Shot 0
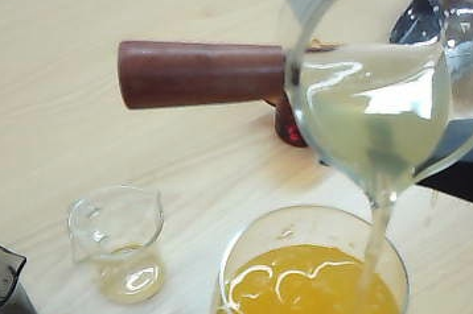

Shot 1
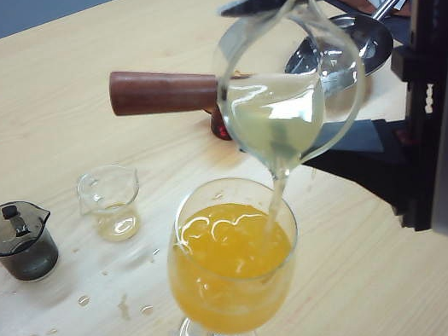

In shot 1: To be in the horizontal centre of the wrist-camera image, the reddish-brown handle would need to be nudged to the right.
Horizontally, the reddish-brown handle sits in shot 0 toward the left.
